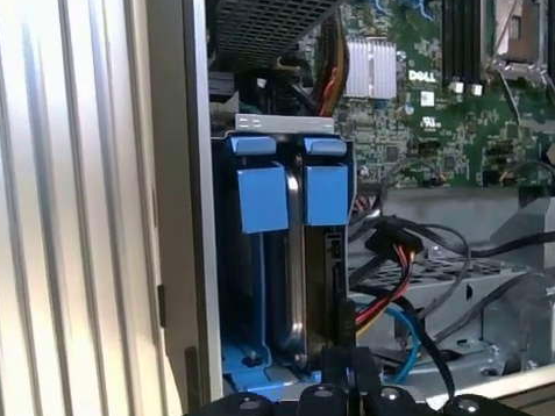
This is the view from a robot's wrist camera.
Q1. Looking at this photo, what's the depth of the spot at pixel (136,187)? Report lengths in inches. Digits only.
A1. 13.3

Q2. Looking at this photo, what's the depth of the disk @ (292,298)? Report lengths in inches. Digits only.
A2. 8.3

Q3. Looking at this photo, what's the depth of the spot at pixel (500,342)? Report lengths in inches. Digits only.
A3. 11.5

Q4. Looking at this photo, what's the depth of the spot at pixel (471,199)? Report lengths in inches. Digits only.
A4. 16.4

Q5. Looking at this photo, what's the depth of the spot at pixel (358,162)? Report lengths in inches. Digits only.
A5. 14.3

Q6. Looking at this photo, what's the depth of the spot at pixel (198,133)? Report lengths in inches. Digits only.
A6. 6.8

